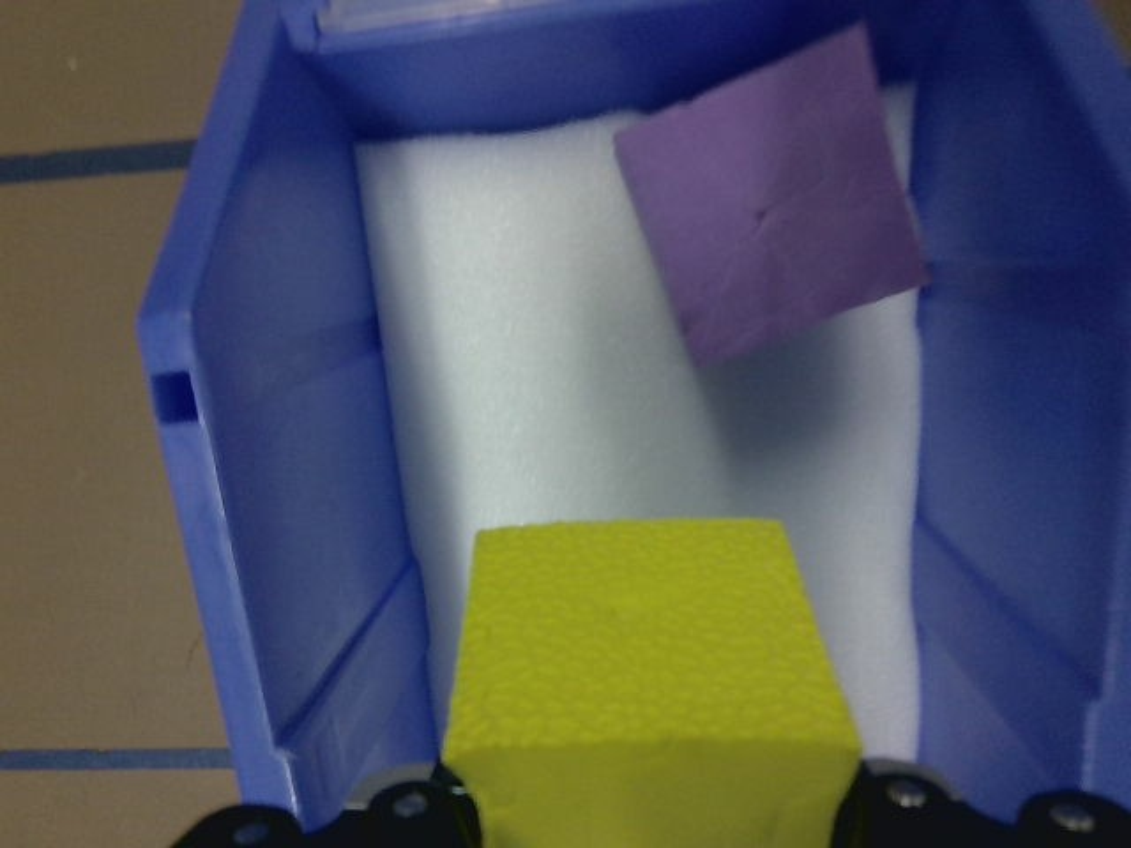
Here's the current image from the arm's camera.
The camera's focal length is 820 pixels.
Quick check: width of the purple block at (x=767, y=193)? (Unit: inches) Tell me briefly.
It measures about 2.3 in.
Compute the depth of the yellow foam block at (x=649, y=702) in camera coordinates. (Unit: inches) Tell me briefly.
It's about 4.6 in away.
